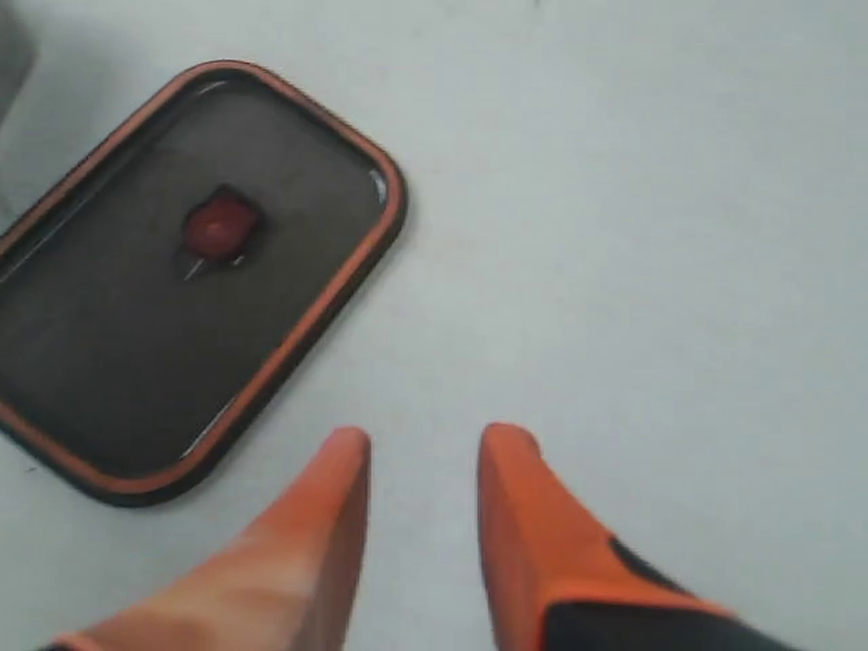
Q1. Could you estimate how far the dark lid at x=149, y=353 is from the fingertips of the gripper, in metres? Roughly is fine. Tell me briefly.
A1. The dark lid at x=149, y=353 is located 0.25 metres from the end effector's fingertips.

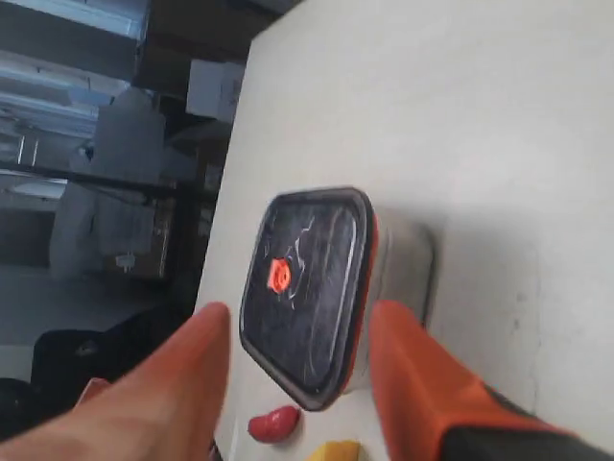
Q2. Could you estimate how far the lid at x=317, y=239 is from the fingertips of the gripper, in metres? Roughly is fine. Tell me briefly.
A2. The lid at x=317, y=239 is located 0.25 metres from the end effector's fingertips.

